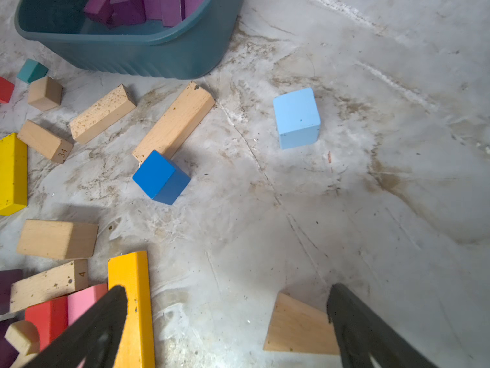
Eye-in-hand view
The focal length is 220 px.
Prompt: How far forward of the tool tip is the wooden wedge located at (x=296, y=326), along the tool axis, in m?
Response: 0.013 m.

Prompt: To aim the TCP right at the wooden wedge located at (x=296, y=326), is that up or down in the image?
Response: Down.

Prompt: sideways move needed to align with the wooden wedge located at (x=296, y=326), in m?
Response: 0.038 m to the right.

